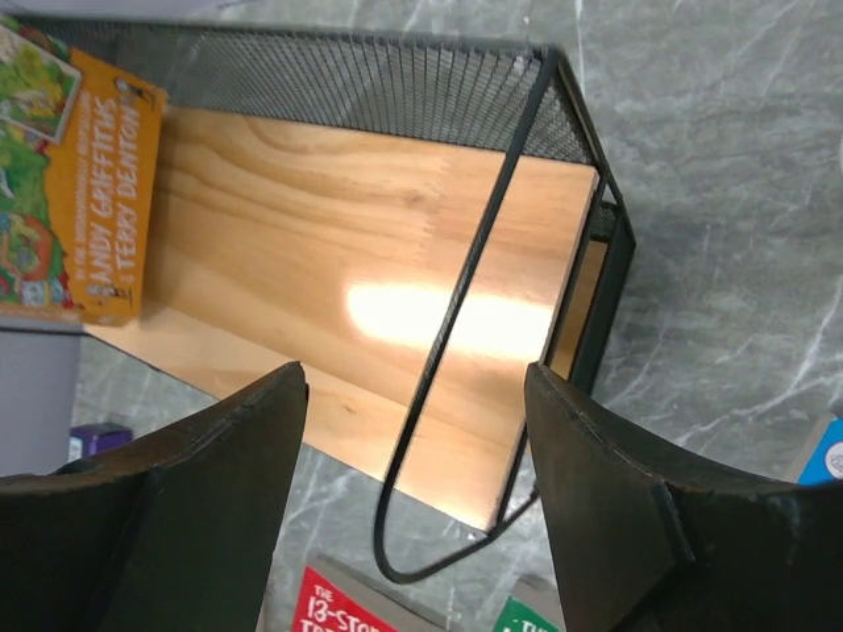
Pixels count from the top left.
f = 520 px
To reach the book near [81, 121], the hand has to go left.
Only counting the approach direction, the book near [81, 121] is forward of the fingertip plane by 152 millimetres.
